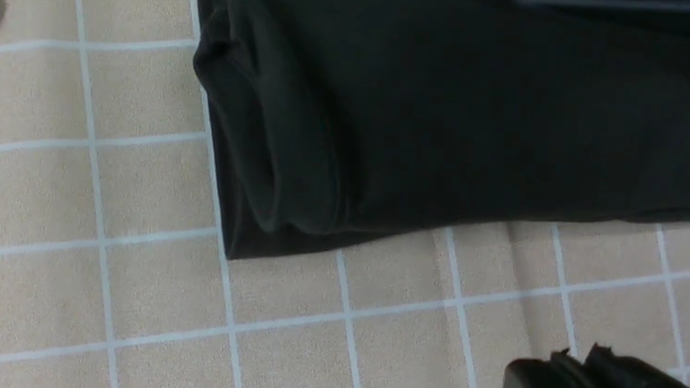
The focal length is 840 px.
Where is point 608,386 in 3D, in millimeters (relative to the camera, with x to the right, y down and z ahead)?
(33, 24, 109)

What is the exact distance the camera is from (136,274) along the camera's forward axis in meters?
0.33

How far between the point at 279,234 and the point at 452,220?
0.233ft

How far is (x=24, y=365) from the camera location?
0.31 metres

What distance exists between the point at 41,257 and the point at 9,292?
0.059 feet

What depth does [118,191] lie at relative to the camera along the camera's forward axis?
1.079 feet

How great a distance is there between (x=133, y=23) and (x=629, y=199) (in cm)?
22.2

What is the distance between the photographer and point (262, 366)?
33.2cm

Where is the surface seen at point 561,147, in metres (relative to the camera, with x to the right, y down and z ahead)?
(0.088, -0.019, 0.360)

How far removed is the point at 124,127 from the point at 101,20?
0.152 ft

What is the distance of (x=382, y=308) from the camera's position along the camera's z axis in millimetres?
348

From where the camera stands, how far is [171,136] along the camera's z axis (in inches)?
13.30

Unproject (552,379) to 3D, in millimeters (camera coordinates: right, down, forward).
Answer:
(26, 23, 110)

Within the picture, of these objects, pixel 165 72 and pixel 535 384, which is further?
pixel 165 72

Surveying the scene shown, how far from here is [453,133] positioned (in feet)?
1.13

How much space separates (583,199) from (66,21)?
8.94 inches

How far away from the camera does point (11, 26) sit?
1.069 feet

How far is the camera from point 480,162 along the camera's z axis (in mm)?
351

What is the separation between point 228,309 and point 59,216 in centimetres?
7.7

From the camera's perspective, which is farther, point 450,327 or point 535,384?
point 450,327
